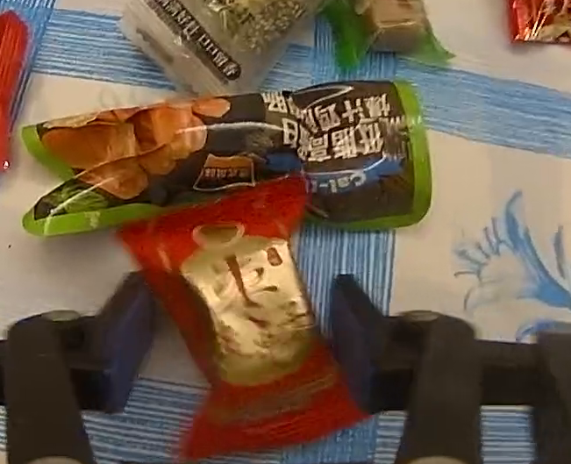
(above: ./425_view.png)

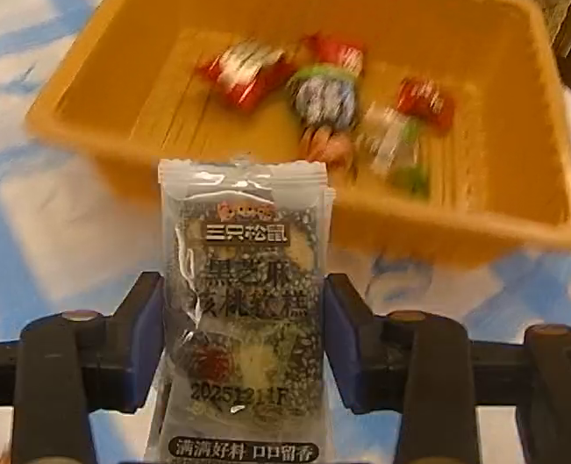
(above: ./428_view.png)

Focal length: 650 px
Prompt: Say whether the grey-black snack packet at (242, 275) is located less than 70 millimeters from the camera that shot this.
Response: no

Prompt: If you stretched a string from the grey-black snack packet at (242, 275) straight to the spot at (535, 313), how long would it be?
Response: approx. 238 millimeters

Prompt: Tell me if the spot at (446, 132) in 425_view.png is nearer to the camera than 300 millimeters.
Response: yes

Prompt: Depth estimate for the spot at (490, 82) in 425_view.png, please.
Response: approx. 219 millimeters

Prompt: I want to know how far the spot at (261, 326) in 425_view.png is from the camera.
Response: approx. 143 millimeters

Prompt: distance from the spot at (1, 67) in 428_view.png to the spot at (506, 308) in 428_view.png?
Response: approx. 347 millimeters

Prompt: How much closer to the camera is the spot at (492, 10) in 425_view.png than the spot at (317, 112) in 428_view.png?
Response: 146 millimeters

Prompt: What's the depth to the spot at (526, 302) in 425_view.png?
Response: approx. 194 millimeters

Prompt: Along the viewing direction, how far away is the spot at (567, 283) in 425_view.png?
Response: approx. 198 millimeters

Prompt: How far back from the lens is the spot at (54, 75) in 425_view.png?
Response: approx. 191 millimeters

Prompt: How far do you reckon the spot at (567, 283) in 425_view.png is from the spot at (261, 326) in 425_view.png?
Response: approx. 111 millimeters

